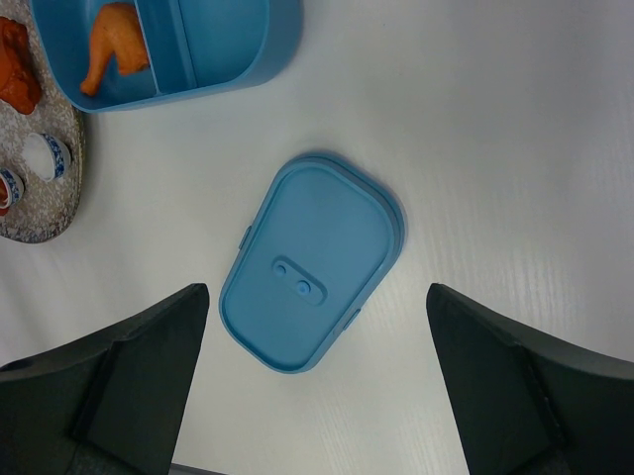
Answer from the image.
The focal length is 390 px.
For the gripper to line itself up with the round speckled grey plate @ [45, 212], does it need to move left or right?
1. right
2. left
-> 2.
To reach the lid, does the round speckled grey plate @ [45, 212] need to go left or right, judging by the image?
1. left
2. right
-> 2.
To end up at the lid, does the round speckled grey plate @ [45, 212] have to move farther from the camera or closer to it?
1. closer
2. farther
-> 1.
